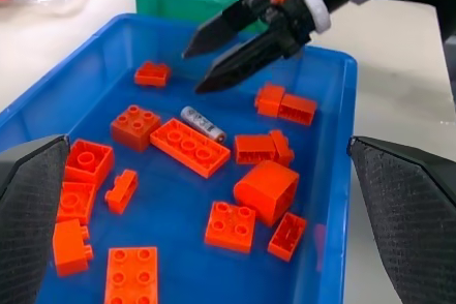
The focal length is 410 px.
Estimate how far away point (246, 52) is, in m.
0.30
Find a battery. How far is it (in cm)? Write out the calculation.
Pixel: (189, 116)
Edge pixels: (182, 109), (223, 140)
Size in pixels = √((223 − 182)² + (140 − 109)²) = 51 px
Actual size ≈ 4.4 cm
Distance from the camera = focal length × actual size / size in pixels = 410 × 4.4 / 51 = 35.4 cm
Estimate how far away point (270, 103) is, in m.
0.35
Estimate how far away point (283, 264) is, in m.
0.25
